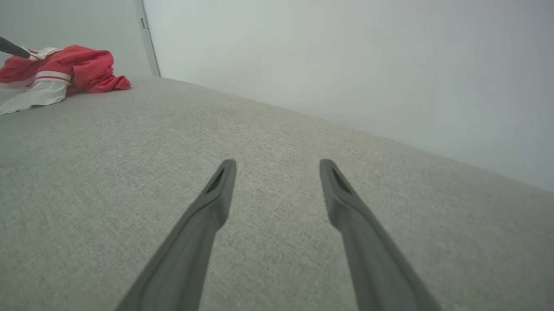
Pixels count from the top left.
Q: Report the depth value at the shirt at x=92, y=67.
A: Close to 35.9 centimetres.
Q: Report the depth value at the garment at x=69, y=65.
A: Close to 34.9 centimetres.
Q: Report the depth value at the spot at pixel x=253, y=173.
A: Close to 19.2 centimetres.
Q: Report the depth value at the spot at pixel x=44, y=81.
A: Close to 32.9 centimetres.
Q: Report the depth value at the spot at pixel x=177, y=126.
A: Close to 26.3 centimetres.
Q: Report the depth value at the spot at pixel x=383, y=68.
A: Close to 41.5 centimetres.
